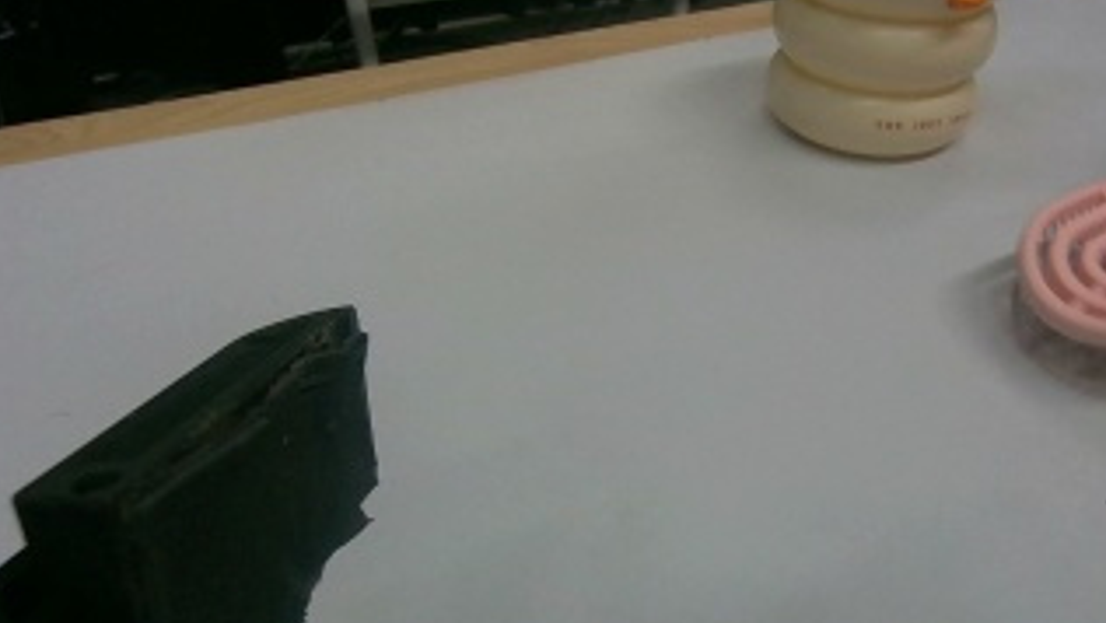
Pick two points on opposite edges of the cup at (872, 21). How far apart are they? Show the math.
True size ≈ 9.9 cm
Edges: (774, 12), (997, 34)
Apparent size = sqrt((997 - 774)^2 + (34 - 12)^2) = 224 px
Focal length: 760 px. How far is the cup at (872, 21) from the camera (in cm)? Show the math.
Distance = focal length * true size / apparent size = 760 * 9.9 / 224 = 33.6 cm
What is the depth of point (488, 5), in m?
2.061
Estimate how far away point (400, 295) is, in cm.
27.2
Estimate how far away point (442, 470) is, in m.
0.214
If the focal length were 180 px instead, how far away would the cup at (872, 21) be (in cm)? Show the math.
Distance = focal length * true size / apparent size = 180 * 9.9 / 224 = 8.0 cm
